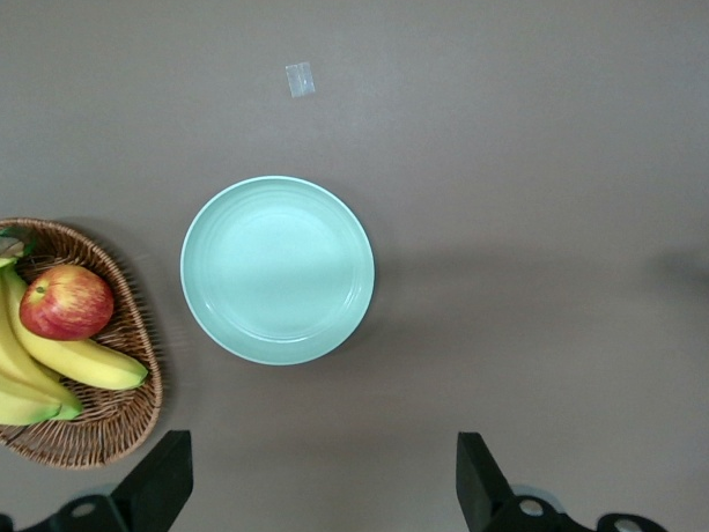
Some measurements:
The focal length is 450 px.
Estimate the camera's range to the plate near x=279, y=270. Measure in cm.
47.9 cm

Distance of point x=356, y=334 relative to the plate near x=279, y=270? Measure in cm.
11.1 cm

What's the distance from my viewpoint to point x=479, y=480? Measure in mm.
120 mm

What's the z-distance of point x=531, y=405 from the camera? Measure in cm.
51.8 cm

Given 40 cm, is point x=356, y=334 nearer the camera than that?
nope

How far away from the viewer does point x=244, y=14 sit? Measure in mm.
435 mm

